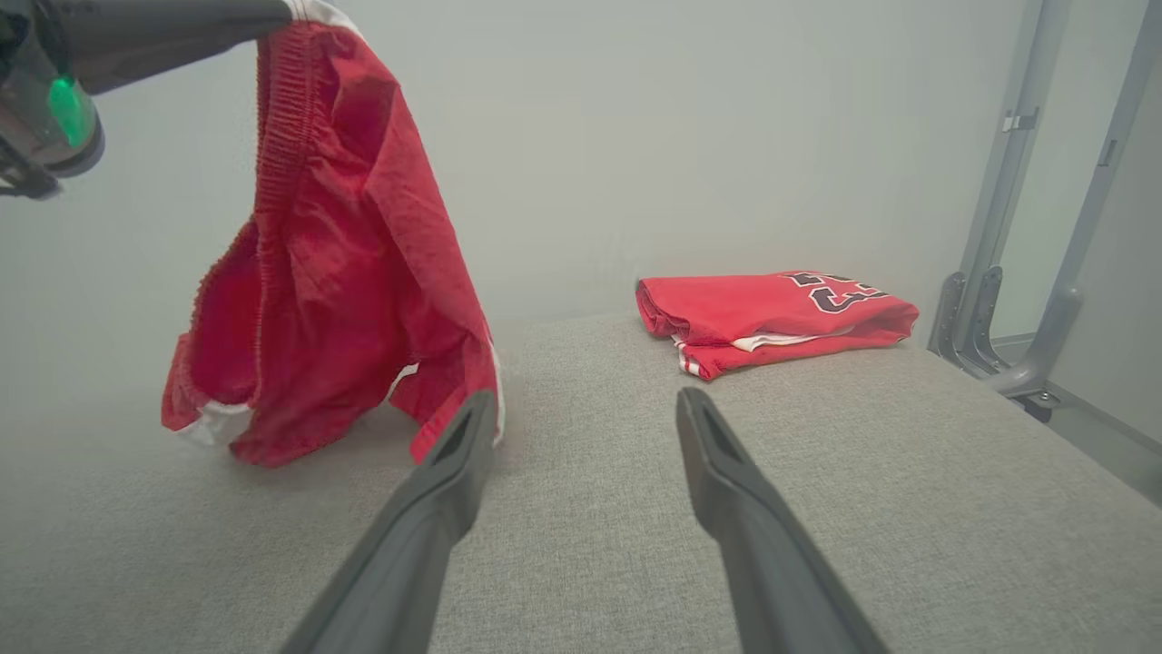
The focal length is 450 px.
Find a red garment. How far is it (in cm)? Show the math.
Position in the image: (740, 321)
Edges: (648, 330), (917, 316)
Span in pixels = sqrt((917 - 648)^2 + (330 - 316)^2) = 269 px
Real span: about 22.9 cm
Distance from the camera = focal length * real span / span in pixels = 450 * 22.9 / 269 = 38.3 cm
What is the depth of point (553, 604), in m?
0.21
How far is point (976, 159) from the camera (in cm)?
70.2
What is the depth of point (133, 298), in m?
0.72
